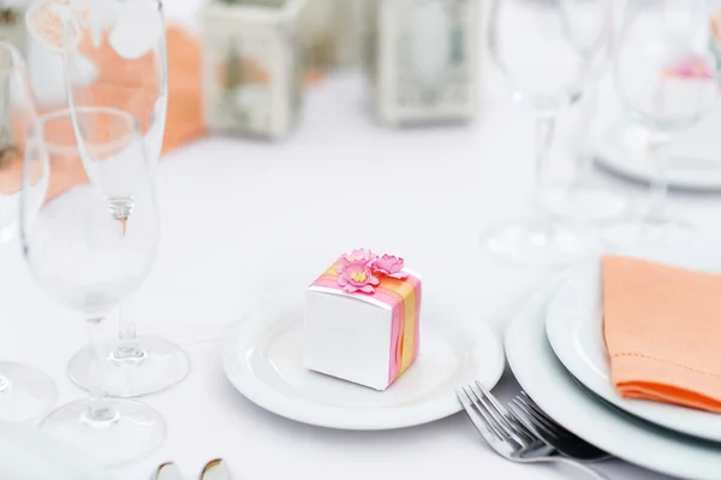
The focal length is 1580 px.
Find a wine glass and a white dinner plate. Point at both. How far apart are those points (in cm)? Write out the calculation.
Wine glass: at (93, 259), depth ≈ 83.4 cm
White dinner plate: at (349, 402), depth ≈ 88.8 cm
Offset across the image ≈ 15.7 cm
Depth offset = 88.8 - 83.4 = 5.4 cm
Straight-line distance = √(offset across the image² + depth offset²) = √(15.7² + 5.4²) = 16.6 cm
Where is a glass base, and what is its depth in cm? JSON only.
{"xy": [107, 430], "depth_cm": 87.2}
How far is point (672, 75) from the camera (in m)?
1.115
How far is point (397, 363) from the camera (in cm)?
90.7
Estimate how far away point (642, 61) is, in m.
1.127
